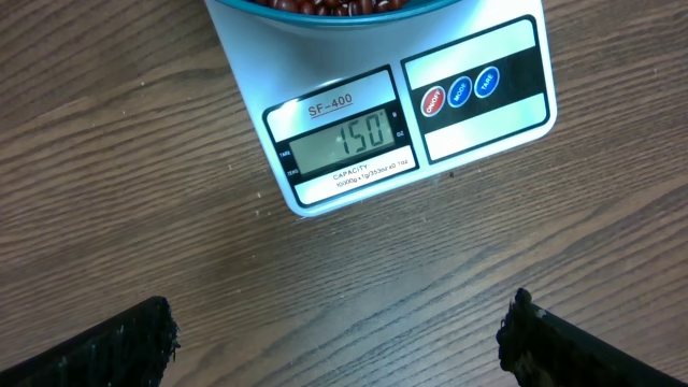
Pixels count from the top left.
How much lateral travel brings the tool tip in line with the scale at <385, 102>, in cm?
About 2.1 cm right.
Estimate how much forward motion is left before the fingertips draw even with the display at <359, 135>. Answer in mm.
About 105 mm.
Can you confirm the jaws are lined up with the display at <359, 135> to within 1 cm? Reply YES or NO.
NO
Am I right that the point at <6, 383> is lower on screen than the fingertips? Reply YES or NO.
YES.
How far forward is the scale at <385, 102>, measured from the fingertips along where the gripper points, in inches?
4.3 in forward.
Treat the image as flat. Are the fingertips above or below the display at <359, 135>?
The fingertips appear below the display at <359, 135> in the image.
